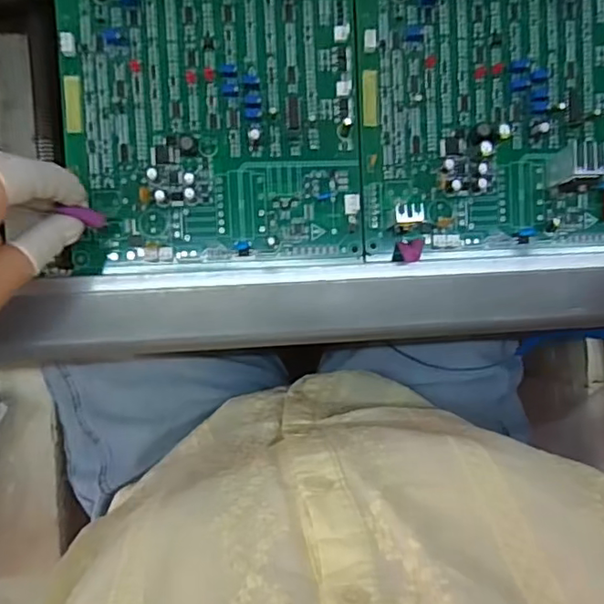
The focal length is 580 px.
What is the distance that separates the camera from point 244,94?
1.208 ft

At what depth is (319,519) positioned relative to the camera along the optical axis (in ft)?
0.85

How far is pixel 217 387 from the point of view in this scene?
1.738 feet

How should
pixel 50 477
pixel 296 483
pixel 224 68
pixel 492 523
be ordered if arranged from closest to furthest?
pixel 492 523
pixel 296 483
pixel 224 68
pixel 50 477

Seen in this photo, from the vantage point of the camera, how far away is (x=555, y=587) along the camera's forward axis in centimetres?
21.8

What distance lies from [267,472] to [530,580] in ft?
0.46

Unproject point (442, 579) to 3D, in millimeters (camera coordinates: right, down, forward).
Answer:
(57, 112, 223)

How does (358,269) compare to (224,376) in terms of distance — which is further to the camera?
(224,376)

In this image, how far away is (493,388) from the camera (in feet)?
1.76

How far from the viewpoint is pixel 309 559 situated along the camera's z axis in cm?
24.8

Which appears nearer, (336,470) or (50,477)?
(336,470)

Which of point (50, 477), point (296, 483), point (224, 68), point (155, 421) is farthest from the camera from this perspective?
point (50, 477)

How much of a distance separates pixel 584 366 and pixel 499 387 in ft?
0.46

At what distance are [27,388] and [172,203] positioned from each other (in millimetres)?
326

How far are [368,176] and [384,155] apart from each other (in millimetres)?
17

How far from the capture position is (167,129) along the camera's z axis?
0.37m

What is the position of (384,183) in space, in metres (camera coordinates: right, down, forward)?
(0.054, -0.075, 0.375)

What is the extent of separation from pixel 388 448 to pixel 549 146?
8.91 inches

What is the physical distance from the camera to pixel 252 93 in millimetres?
367

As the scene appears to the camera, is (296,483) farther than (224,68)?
No

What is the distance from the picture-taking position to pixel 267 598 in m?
0.23

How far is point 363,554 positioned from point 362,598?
23mm

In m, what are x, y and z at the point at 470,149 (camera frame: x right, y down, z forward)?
(0.109, -0.098, 0.374)
